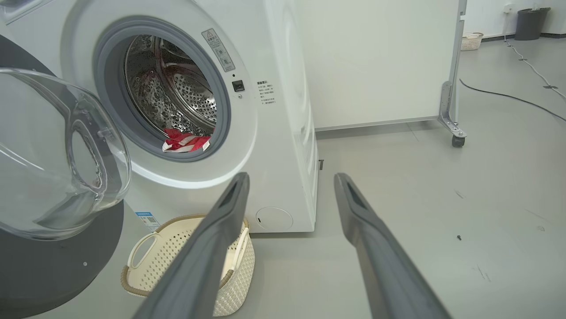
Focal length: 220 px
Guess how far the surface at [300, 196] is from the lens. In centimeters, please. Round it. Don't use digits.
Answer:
Fifty-six centimetres.
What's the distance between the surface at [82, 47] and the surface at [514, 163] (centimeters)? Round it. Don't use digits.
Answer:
One hundred twenty-nine centimetres.
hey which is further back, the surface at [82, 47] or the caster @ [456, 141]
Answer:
The caster @ [456, 141].
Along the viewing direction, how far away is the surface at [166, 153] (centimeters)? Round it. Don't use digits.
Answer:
Fifty-seven centimetres.
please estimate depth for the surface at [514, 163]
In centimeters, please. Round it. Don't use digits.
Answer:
Seventy-one centimetres.
